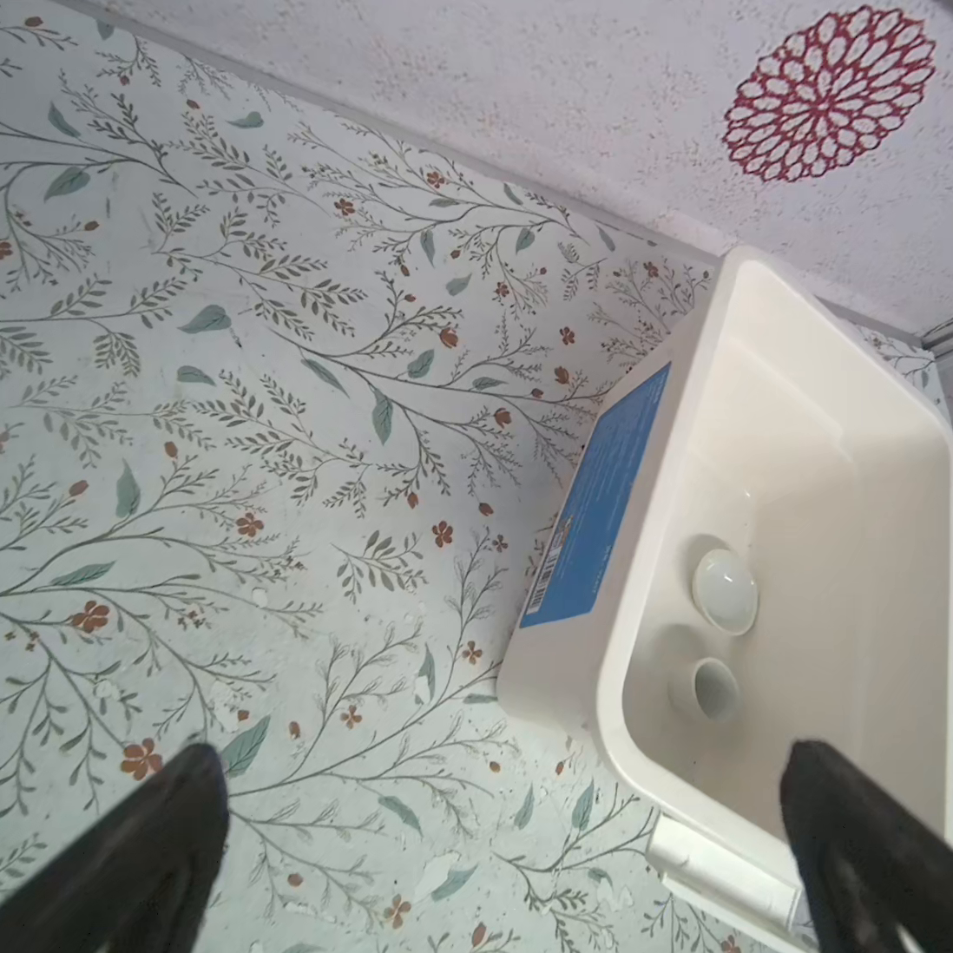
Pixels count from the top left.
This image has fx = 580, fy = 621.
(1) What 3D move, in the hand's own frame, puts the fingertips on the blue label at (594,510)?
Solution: Right by 2.3 in / down by 5.0 in / forward by 10.7 in
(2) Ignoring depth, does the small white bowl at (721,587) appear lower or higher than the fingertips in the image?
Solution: Higher
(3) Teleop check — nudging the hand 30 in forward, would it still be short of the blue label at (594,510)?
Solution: Nope
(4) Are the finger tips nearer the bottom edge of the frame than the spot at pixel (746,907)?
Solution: Nope
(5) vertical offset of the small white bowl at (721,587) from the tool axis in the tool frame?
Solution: Down by 9.4 in
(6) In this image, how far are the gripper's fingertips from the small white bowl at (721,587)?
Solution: 17.5 in
